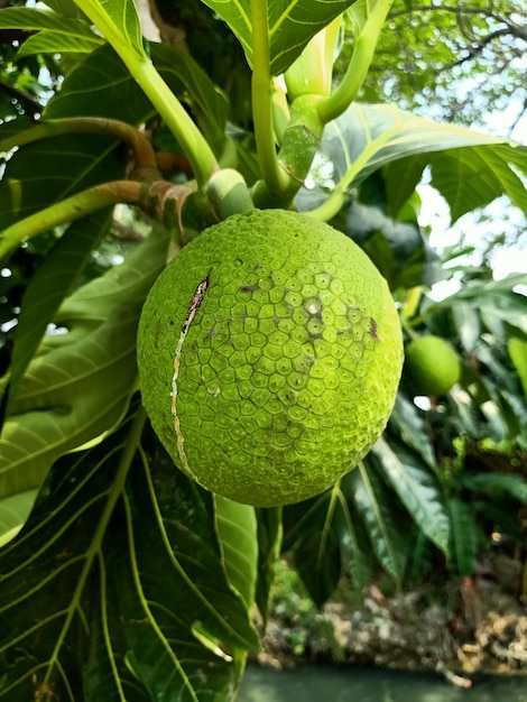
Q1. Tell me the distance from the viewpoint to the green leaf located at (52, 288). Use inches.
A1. 26.6

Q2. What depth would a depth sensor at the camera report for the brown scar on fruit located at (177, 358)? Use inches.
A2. 18.9

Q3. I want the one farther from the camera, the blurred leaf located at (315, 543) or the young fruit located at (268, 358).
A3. blurred leaf

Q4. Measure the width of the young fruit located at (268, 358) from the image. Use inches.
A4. 5.2

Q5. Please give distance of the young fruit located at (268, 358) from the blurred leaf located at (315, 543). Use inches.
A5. 24.0

